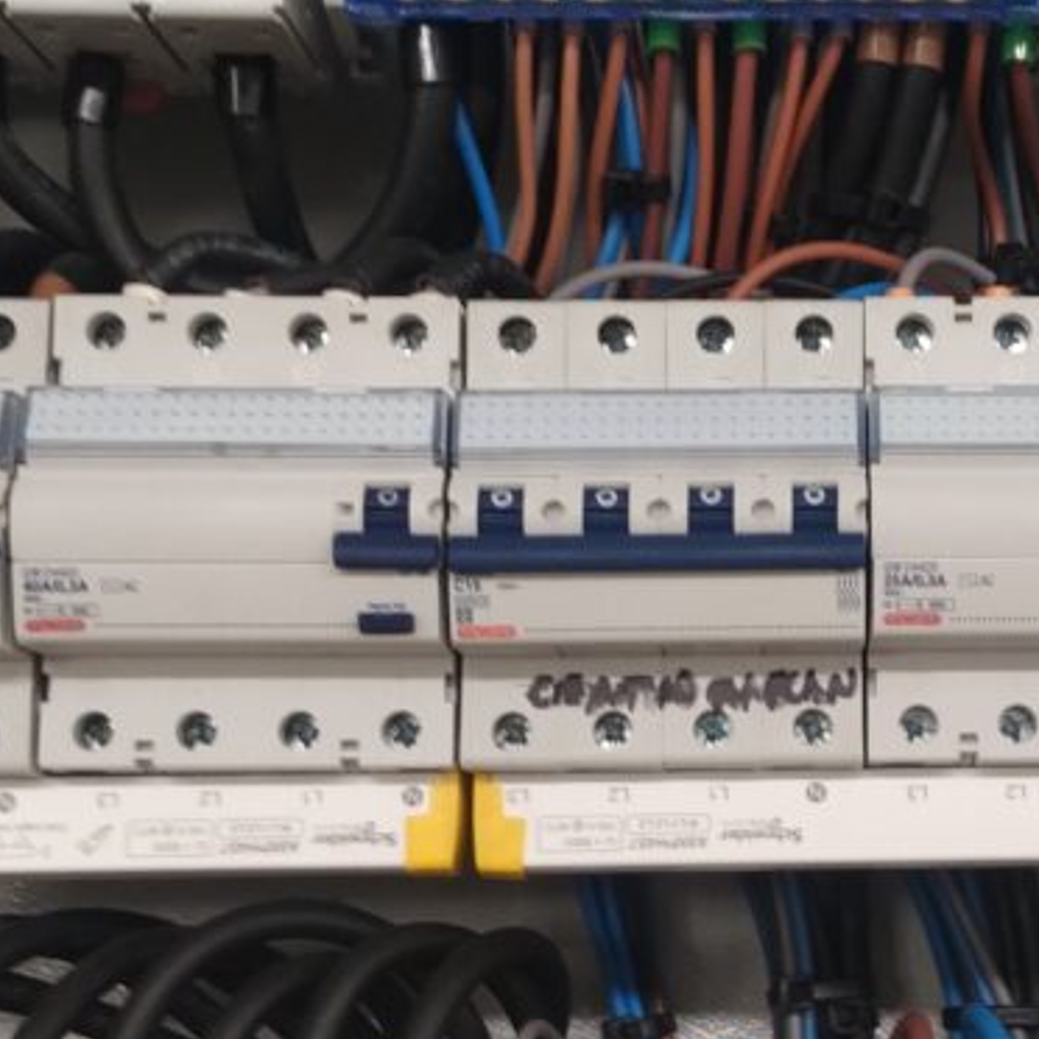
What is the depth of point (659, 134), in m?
0.461
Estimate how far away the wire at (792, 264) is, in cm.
44.7
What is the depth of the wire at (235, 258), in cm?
44.5
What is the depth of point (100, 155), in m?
0.436
